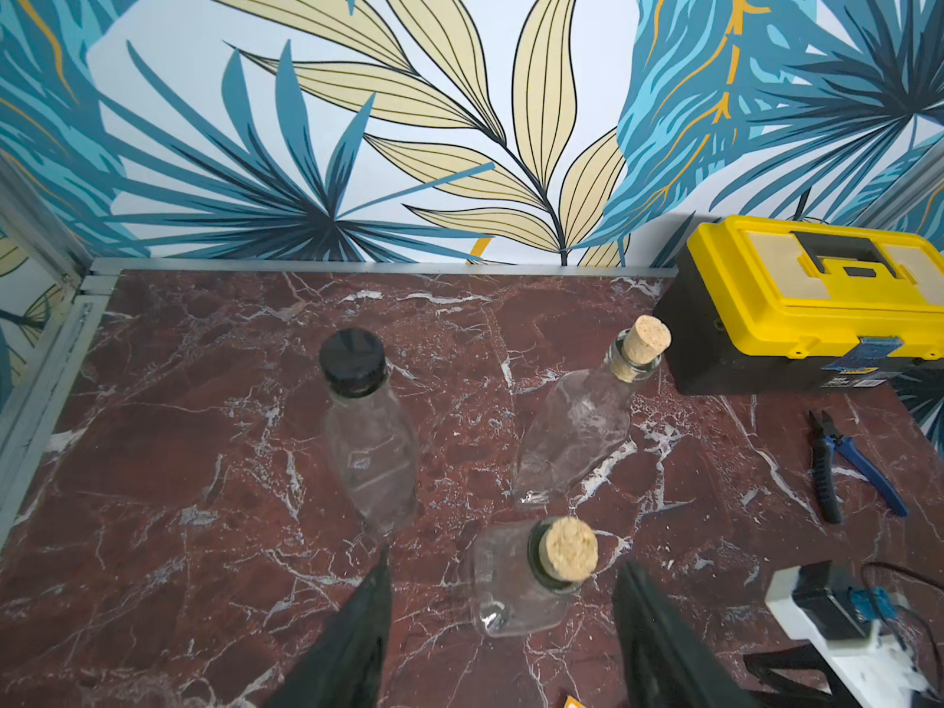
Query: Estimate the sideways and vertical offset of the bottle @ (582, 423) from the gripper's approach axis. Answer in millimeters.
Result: 56 mm right; 83 mm down.
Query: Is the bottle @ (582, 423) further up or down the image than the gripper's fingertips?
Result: Up.
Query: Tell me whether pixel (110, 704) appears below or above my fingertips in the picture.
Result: Below.
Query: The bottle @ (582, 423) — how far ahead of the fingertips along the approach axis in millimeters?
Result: 170 mm.
